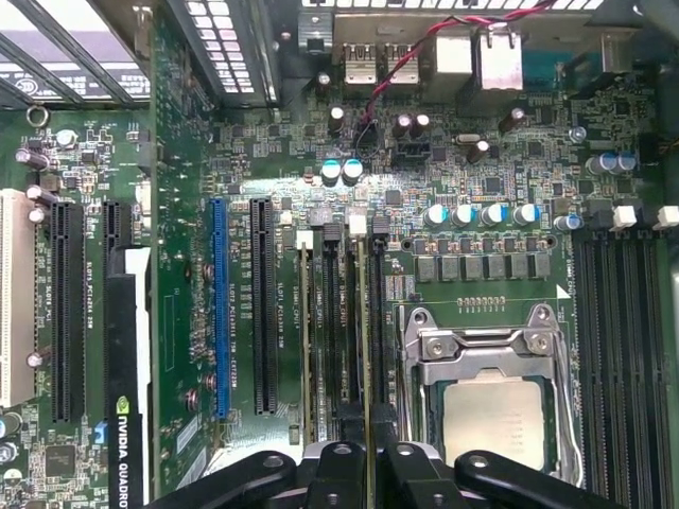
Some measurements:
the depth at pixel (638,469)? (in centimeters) 18.5 centimeters
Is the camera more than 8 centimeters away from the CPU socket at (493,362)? Yes
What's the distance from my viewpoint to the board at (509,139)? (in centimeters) 19.2 centimeters
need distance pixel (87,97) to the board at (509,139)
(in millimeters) 185 millimeters
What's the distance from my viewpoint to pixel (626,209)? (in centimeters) 17.5 centimeters
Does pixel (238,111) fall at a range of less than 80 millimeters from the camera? No
